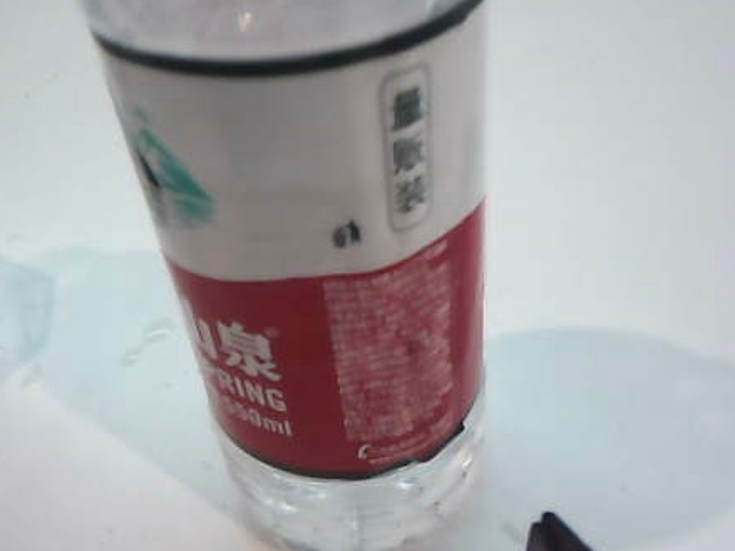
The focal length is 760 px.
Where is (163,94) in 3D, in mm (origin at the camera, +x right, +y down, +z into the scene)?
(-29, -25, 105)

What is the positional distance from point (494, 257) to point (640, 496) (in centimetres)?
9.6

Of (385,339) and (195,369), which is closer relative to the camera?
(385,339)

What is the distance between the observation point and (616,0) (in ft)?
1.377

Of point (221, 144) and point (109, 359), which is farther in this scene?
point (109, 359)

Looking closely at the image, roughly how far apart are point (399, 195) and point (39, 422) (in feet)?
0.508

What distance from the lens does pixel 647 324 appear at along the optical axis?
233mm

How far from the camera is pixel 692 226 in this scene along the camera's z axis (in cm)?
26.7

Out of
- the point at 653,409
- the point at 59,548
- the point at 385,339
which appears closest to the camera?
the point at 385,339

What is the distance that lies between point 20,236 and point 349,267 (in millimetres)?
220

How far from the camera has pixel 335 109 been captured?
0.104 m

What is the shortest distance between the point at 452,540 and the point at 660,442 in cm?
6.0

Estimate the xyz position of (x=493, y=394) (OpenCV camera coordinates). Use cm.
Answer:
(3.5, 3.3, 21.7)

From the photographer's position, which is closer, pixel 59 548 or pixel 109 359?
pixel 59 548

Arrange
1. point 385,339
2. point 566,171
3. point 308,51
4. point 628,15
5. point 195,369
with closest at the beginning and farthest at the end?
1. point 308,51
2. point 385,339
3. point 195,369
4. point 566,171
5. point 628,15

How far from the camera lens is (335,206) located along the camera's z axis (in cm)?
11.3

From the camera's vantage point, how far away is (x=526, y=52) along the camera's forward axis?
382 millimetres

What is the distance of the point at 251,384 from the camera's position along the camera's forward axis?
0.457ft

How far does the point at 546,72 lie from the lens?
36.2cm

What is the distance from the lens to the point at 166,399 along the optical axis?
0.224m

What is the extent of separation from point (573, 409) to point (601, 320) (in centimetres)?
3.7

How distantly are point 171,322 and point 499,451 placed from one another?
0.114 metres

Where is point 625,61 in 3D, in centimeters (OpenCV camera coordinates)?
(12.1, -10.1, 36.4)
